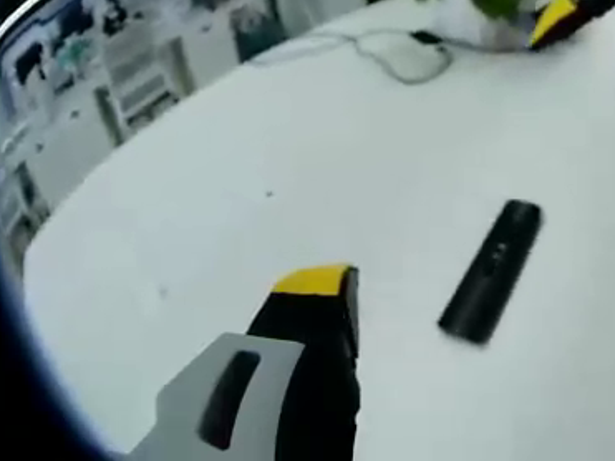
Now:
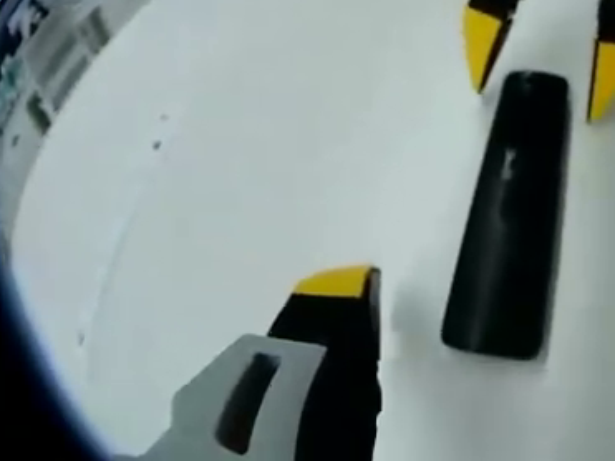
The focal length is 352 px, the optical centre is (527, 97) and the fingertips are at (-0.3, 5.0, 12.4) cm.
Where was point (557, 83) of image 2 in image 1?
[535, 209]
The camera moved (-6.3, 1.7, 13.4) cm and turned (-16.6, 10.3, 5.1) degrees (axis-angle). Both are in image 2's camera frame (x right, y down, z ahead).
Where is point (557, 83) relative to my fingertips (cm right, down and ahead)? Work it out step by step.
Same point in image 1: (535, 209)
Lens distortion: small
Without the rotation = (535, 209) rotated by (16.6, -10.3, -5.1) degrees = (477, 106)
Disparity in x = 477 − 557 = -80 px
Pixels from centre = 477 − 527 = -50 px
Depth = (focal length × move right − pixels from centre × move ahead) ÷ disparity = (352 × (-6.3) − (-50) × 13.4) ÷ (-80) = (-2217.6 − (-670)) ÷ (-80) = -1547.6 ÷ (-80) = 19.3 cm
Right of the camera = (x − centre x) × depth ÷ focal length = (557 − 527) × 19.3 ÷ 352 = 1.6 cm
Down from the camera = (y − centre y) × depth ÷ focal length = (83 − 97) × 19.3 ÷ 352 = -0.8 cm
Offset = (right, down, depth) − fingertips = (1.6, -0.8, 19.3) − (-0.3, 5.0, 12.4) = (1.9, -5.8, 6.9) cm
Between the fingers? no
